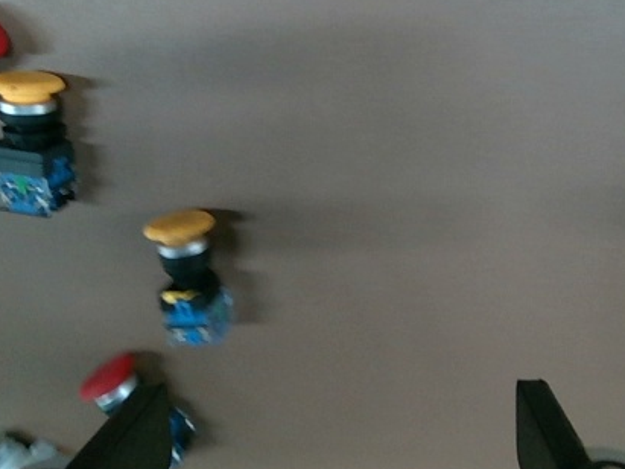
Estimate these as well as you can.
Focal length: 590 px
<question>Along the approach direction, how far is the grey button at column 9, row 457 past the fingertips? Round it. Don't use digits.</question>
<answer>ten inches</answer>
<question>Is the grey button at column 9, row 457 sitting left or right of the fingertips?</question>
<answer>left</answer>
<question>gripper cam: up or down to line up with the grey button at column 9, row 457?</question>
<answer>down</answer>
